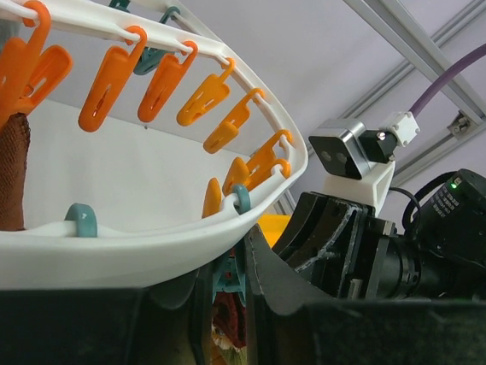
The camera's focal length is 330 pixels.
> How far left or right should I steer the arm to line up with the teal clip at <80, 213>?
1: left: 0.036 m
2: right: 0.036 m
1
